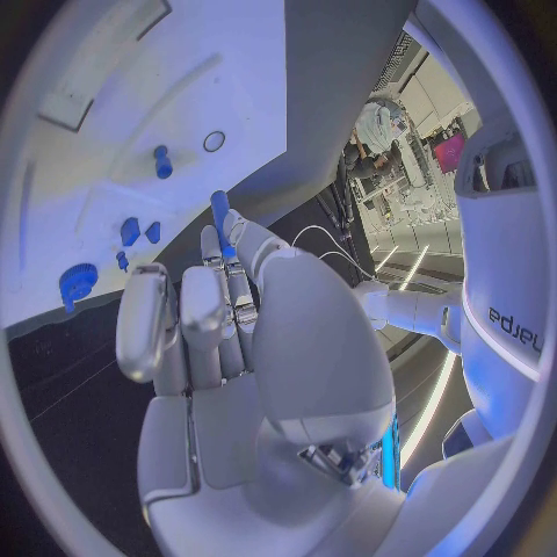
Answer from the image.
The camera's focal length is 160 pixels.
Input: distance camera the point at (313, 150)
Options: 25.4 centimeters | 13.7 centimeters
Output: 25.4 centimeters
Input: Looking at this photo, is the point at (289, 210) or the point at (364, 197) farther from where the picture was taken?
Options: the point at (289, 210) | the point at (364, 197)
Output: the point at (364, 197)
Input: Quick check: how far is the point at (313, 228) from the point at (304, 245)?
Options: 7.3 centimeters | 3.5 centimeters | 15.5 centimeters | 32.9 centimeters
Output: 7.3 centimeters
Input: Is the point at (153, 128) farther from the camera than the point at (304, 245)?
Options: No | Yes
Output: No
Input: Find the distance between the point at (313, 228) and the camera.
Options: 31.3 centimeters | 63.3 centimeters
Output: 63.3 centimeters
